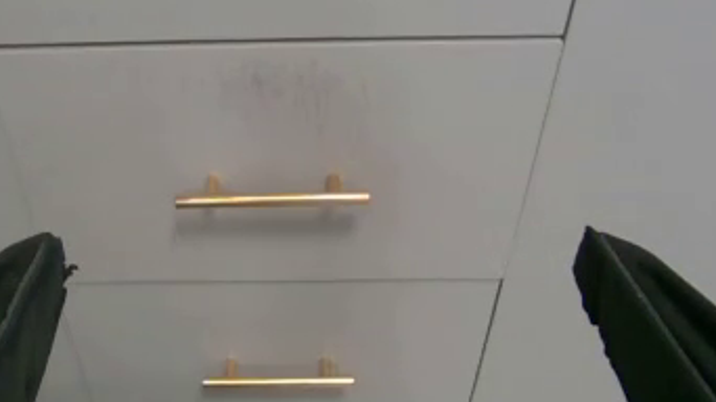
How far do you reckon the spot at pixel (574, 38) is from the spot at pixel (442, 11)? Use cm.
10.7 centimetres
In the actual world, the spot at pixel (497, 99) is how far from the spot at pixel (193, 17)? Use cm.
24.8 centimetres
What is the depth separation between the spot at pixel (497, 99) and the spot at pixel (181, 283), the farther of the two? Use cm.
8.8 centimetres
